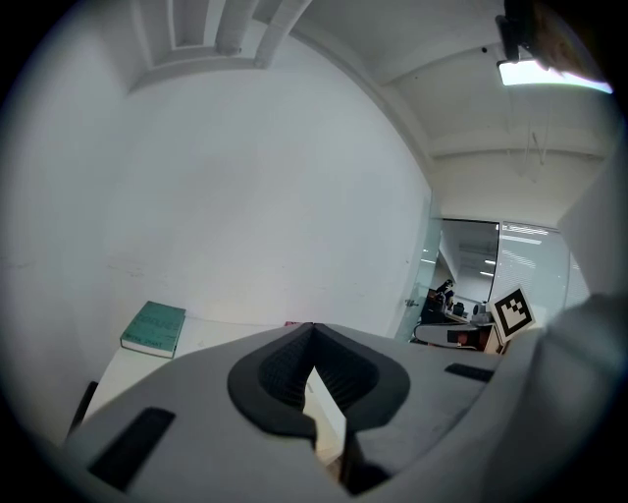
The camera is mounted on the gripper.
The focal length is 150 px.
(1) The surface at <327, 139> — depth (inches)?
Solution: ~28.3 in
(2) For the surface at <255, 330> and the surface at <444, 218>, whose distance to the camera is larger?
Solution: The surface at <444, 218>
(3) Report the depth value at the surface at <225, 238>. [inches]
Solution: ~21.6 in
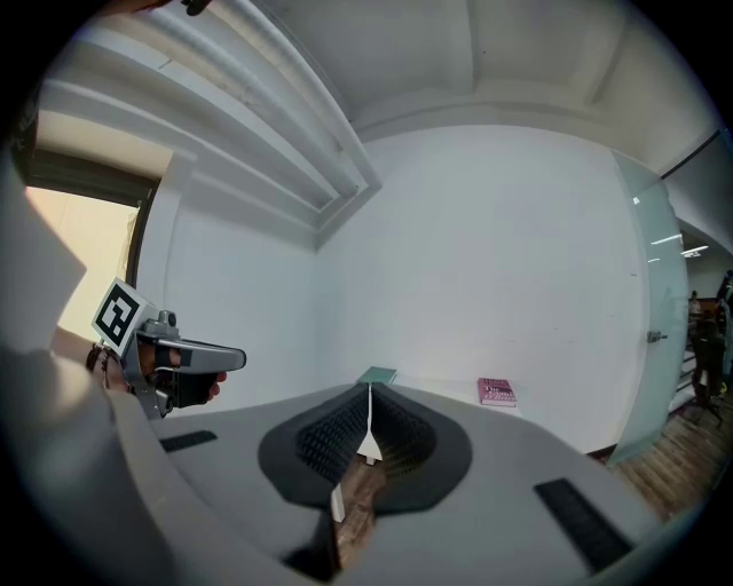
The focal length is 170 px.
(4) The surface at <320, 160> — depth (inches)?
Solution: ~33.2 in
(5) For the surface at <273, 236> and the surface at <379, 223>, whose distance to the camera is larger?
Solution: The surface at <379, 223>
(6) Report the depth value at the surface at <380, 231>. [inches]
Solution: ~43.5 in
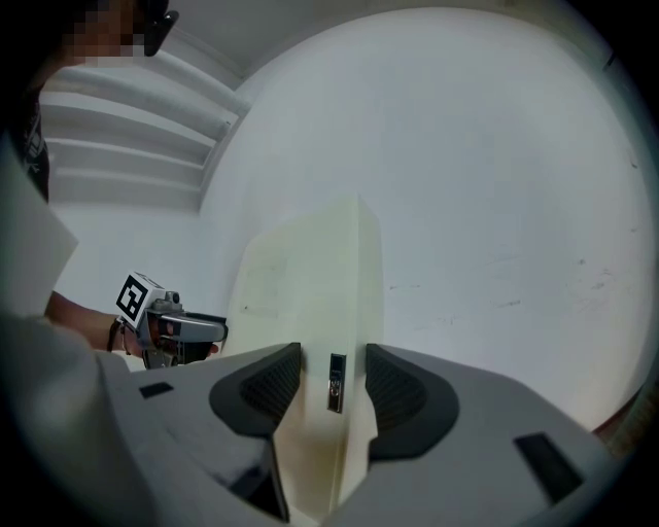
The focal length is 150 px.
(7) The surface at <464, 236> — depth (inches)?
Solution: ~10.7 in
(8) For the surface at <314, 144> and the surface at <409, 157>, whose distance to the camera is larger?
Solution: The surface at <314, 144>
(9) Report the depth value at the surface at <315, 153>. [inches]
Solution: ~16.3 in
